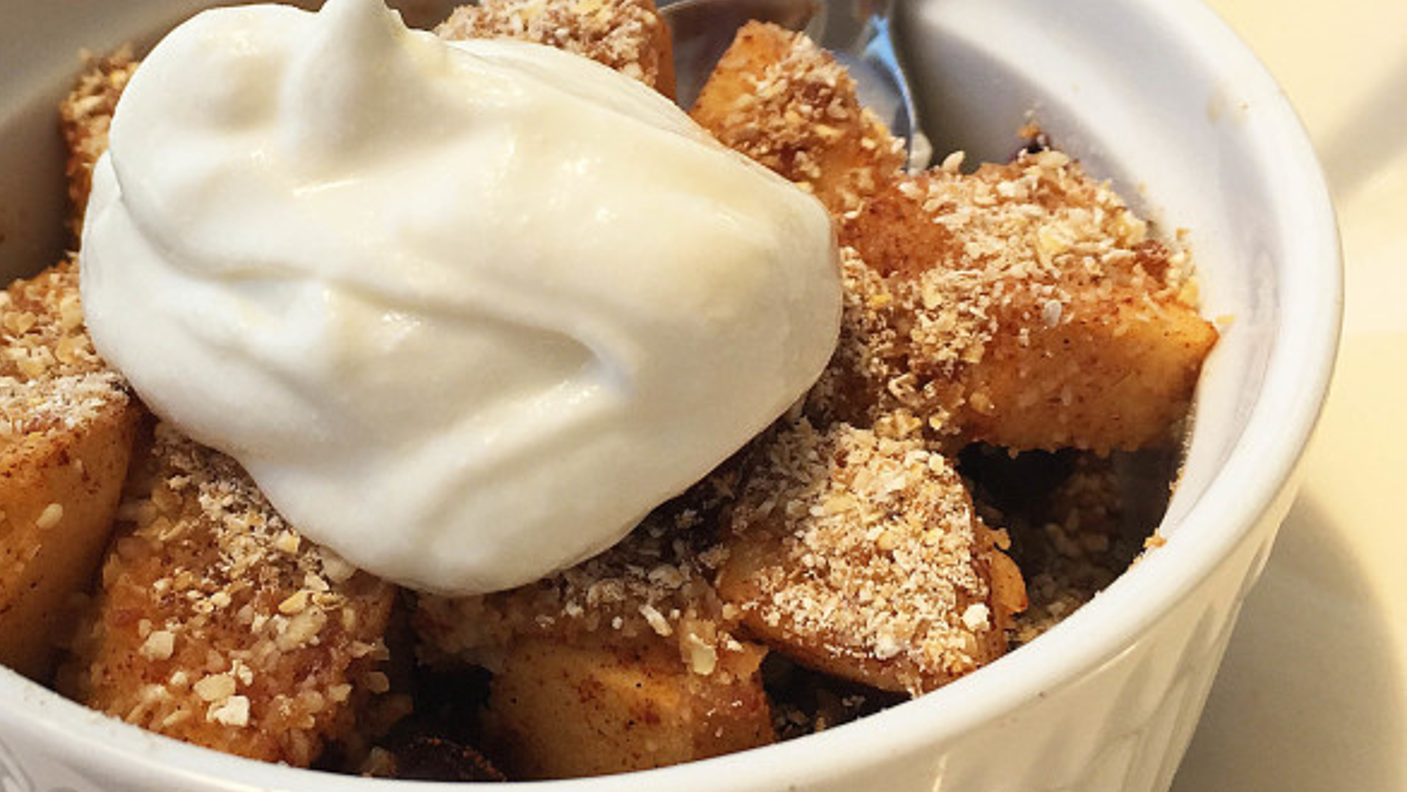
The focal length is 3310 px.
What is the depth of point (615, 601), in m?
0.192
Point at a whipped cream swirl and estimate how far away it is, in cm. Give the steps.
Pixel: (445, 284)
Endpoints: (97, 188), (812, 380)
Size in pixels = √((812 − 97)² + (380 − 188)²) = 740 px
True size ≈ 4.3 cm
Distance = focal length × true size ÷ size in pixels = 3310 × 4.3 ÷ 740 = 19.2 cm
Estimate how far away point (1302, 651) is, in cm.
22.2
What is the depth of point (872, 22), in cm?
24.0
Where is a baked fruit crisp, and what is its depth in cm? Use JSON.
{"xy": [707, 591], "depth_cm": 19.4}
